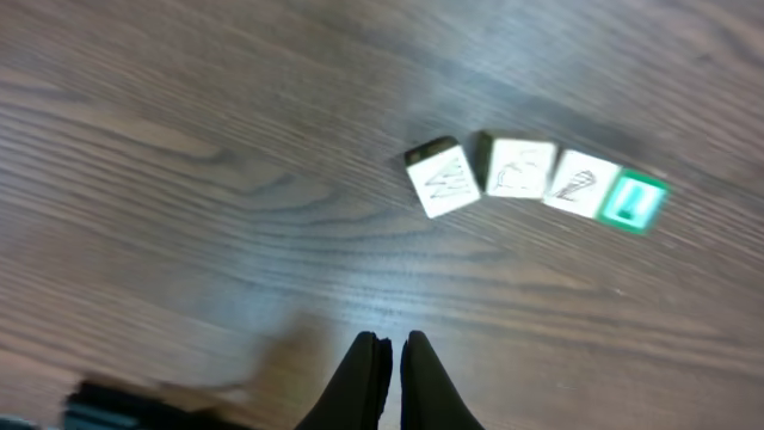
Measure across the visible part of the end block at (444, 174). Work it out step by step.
Physical size ≈ 3.0 cm
Endpoints: (414, 187), (469, 164)
Size in pixels = √((469 - 414)² + (187 - 164)²) = 60 px
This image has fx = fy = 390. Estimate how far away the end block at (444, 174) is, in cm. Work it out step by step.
Distance from the camera = focal length · physical size / size in pixels = 390 · 3.0 / 60 = 19.5 cm
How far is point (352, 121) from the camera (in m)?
0.22
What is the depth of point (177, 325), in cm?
26.4
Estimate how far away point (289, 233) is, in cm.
24.0
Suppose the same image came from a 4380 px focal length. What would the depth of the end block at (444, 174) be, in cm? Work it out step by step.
Distance from the camera = focal length · physical size / size in pixels = 4380 · 3.0 / 60 = 219.0 cm
